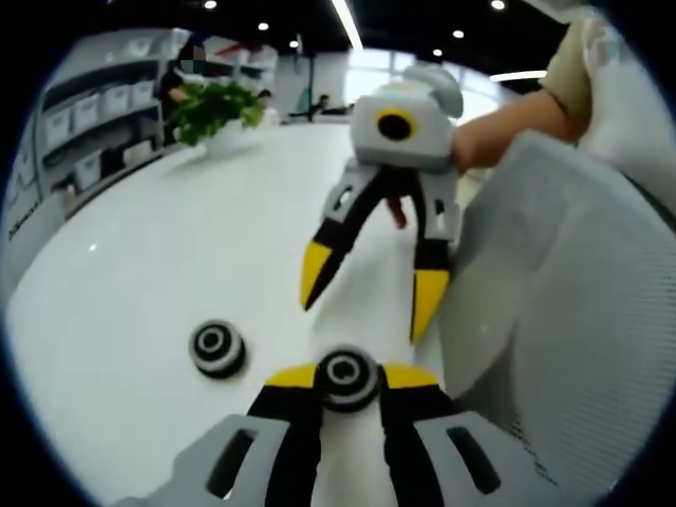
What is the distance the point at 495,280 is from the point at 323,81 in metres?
5.298

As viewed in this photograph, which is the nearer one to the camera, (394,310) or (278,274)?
(394,310)

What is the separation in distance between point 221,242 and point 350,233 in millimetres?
176

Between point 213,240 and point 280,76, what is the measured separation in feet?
17.249

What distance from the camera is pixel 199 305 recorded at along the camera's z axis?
0.566ft

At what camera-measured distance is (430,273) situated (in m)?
0.137

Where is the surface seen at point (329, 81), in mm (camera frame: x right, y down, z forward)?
(-371, -3835, 3736)

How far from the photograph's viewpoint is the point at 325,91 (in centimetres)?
387.2

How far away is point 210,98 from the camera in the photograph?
1.521 feet

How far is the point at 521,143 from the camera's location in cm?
15.3

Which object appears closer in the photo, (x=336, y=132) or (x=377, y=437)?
(x=377, y=437)

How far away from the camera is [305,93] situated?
1.560m

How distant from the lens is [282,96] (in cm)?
379.9

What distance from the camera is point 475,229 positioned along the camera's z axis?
207mm

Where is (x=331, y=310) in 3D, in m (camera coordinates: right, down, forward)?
(-0.013, 0.043, 0.185)

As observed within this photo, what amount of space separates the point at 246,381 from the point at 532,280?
0.762 feet

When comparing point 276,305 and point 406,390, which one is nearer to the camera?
point 406,390

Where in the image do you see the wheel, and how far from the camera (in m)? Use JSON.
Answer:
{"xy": [348, 378], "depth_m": 0.121}
